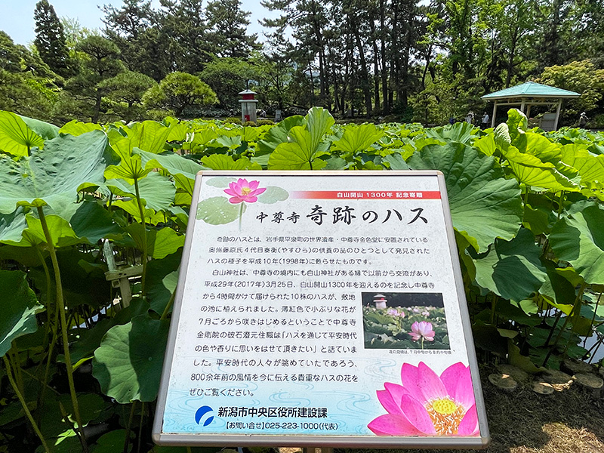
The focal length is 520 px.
What's the depth of the lotus leaf stem @ (x=143, y=234) in this frame?
a) 0.7m
b) 1.4m
c) 2.9m
-> b
What's the depth of the large green lotus leaf @ (x=475, y=192) in this frame?
a) 1.5m
b) 0.4m
c) 1.0m
d) 0.6m
-> a
Camera distance of the inset photo on sign @ (x=405, y=321)?
a) 1.1m
b) 0.6m
-> a
Give the depth of the information sign board relative to the camera.
a) 5.4m
b) 11.8m
c) 1.1m
d) 2.5m
-> c
How far do you reckon point (x=359, y=285) is from the lotus leaf stem @ (x=143, y=234)?
a) 1.1m
b) 0.6m
c) 3.1m
d) 1.8m
-> b
How far from the camera would you say point (x=592, y=254) is?
a) 1.4m
b) 2.7m
-> a
